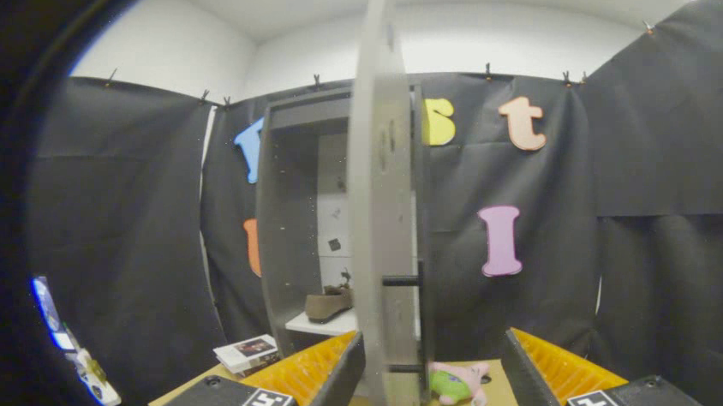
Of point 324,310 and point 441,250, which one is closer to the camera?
point 324,310

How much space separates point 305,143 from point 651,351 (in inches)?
56.41

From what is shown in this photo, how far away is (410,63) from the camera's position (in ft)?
4.034

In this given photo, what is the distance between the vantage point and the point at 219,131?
4.644 ft

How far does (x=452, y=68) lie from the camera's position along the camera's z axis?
1.165 m

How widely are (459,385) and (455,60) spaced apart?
1528 millimetres

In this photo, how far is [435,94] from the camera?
3.741 ft

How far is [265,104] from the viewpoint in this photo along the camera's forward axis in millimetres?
1359

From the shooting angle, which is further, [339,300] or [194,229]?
[194,229]

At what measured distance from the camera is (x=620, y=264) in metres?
0.695

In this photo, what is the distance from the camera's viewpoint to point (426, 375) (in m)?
0.503

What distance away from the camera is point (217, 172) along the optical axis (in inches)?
53.23

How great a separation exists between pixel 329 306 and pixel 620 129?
1.231 m

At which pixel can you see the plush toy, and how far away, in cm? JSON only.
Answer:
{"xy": [459, 384], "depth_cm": 58.1}

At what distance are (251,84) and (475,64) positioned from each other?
51.12 inches

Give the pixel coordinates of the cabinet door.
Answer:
(385,258)

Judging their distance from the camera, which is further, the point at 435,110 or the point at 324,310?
the point at 435,110

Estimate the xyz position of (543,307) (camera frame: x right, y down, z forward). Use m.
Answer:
(0.734, 0.492, 0.900)

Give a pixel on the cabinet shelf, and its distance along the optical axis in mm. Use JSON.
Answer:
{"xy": [330, 329], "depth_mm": 605}

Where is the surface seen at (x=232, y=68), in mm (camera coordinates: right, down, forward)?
(-902, -1003, 1489)
